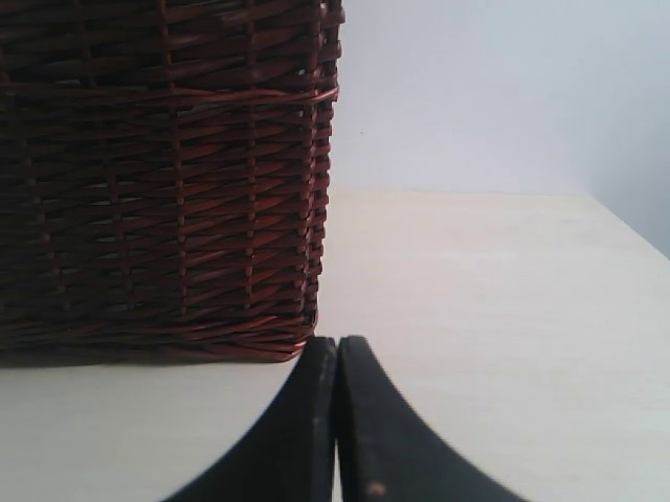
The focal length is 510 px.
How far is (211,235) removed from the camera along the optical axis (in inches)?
12.61

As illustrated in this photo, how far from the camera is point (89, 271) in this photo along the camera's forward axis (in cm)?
33.2

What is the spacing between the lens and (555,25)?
597mm

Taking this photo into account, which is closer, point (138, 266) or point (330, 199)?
point (138, 266)

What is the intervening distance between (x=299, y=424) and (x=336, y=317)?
34.8cm

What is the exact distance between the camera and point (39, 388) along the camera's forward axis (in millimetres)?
340

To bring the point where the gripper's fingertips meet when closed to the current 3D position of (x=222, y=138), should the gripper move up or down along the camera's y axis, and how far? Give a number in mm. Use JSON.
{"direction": "up", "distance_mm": 84}

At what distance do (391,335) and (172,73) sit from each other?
0.26 metres

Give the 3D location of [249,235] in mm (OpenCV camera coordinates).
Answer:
(-53, 5, 328)

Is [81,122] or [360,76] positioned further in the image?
[360,76]

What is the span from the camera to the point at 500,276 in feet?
1.63

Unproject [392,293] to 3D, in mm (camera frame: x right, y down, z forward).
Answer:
(53, 58, 460)

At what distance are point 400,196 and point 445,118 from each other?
113mm

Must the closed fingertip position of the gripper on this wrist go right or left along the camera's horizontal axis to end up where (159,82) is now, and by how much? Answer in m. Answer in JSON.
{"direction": "left", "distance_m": 0.089}

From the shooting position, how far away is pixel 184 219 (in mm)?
306

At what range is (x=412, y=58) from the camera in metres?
0.61

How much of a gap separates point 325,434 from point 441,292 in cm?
40.1

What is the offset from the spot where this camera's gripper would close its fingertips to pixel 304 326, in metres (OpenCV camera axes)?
(-0.023, 0.039, 0.263)

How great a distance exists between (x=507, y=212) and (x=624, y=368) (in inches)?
10.28

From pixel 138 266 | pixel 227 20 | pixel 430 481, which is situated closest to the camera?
pixel 430 481

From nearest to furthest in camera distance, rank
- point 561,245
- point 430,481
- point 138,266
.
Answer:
point 430,481 < point 138,266 < point 561,245

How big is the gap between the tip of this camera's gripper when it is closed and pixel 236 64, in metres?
0.20

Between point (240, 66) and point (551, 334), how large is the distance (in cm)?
32.4

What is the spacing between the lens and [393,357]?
387mm

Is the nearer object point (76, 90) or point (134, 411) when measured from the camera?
point (76, 90)

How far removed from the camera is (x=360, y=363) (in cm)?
10.1

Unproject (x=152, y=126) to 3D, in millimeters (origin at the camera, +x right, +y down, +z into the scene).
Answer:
(-94, -54, 272)
